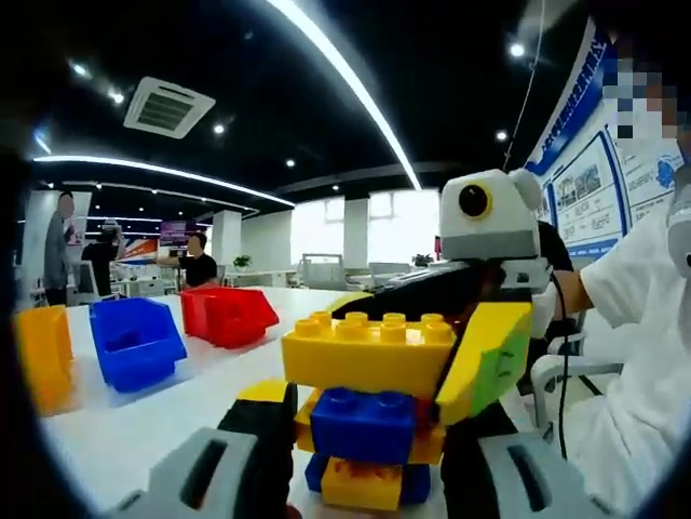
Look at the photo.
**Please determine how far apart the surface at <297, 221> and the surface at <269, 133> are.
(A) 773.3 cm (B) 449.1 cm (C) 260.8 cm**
C

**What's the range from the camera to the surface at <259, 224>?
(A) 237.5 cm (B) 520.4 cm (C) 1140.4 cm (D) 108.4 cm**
B

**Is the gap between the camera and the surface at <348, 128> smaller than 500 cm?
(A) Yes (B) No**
A

